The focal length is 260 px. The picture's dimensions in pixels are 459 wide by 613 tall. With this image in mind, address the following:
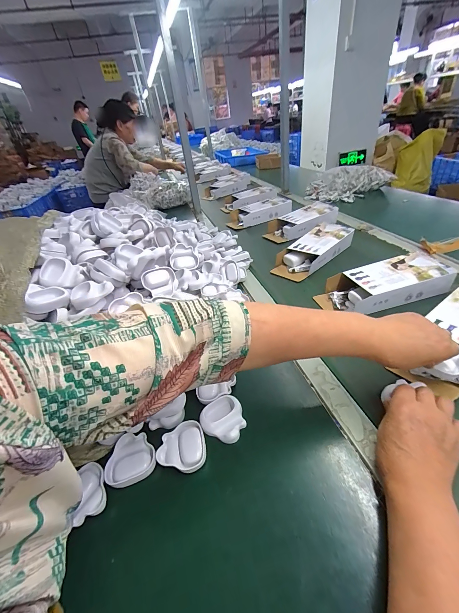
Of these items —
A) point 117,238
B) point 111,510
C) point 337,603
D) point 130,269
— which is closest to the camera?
point 337,603

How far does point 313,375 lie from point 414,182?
2.624 meters

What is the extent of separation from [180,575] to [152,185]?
1.471 metres

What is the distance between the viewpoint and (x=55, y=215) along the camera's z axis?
0.575 meters

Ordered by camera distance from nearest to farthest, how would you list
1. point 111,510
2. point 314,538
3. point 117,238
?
point 314,538 → point 111,510 → point 117,238

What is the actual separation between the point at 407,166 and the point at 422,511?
2.717 meters

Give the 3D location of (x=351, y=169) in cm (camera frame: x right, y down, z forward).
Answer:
(49.9, -56.1, 108.1)

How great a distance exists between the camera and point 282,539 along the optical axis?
0.897ft

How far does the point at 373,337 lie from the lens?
0.305 meters

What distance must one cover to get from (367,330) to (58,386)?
31.3cm

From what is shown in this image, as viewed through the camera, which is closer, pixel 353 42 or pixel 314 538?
pixel 314 538

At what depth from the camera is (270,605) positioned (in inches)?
9.40

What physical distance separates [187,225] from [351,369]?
1.969 ft

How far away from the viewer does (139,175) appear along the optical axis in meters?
1.420

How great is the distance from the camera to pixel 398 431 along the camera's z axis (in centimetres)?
28.1

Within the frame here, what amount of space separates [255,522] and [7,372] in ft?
0.938

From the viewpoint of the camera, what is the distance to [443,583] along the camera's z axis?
19.2 centimetres

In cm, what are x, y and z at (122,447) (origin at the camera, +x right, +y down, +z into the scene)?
(-14.8, 19.5, 36.4)

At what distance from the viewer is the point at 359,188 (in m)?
1.086

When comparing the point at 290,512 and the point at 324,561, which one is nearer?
the point at 324,561

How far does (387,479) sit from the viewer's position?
0.267m

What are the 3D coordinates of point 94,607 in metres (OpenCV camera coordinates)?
(-0.130, 0.289, 0.253)

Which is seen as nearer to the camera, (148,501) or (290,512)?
(290,512)
